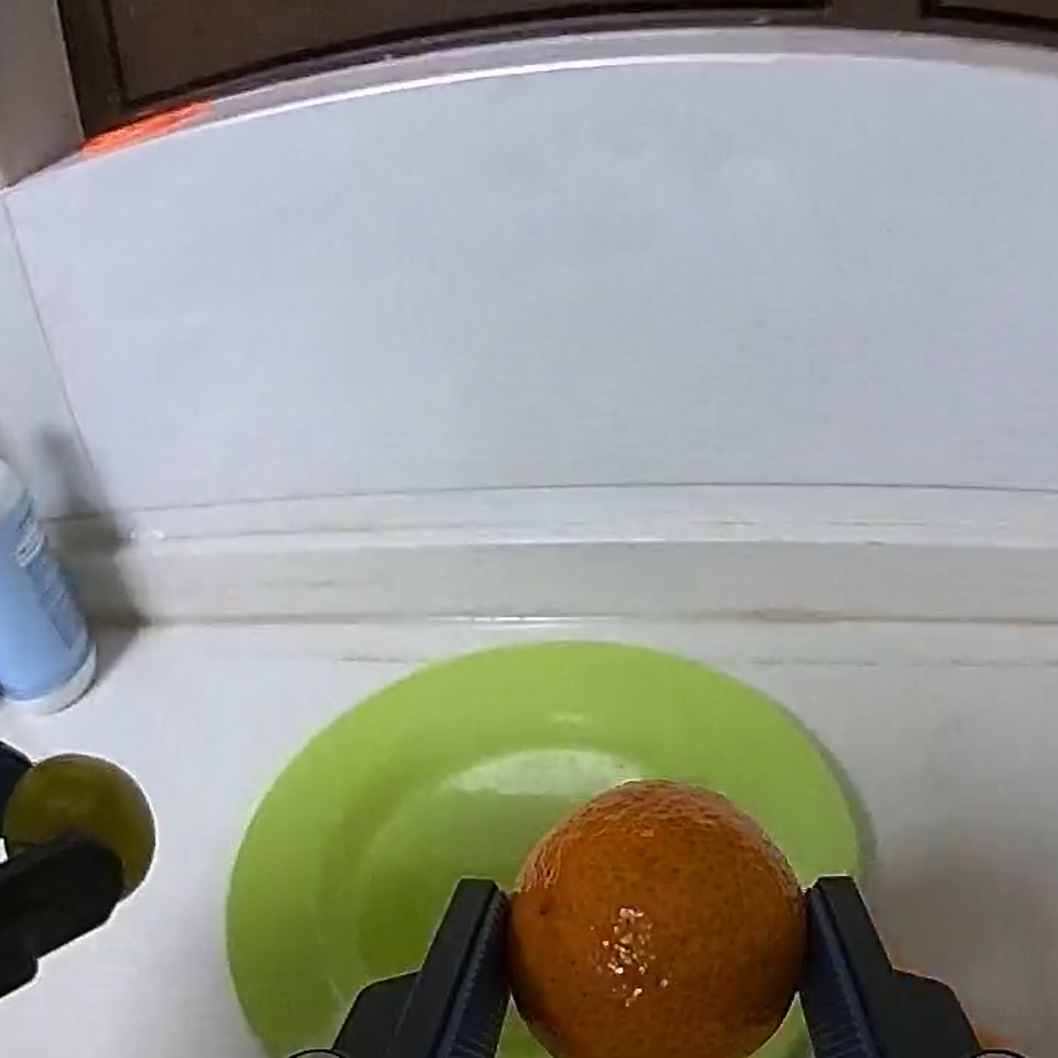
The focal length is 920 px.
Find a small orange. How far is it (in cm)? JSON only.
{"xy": [653, 910], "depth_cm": 10.3}
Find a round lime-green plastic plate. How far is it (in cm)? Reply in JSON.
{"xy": [431, 784], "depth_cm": 34.7}
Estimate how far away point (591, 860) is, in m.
0.11
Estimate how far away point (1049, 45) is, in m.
0.29
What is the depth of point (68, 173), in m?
0.30
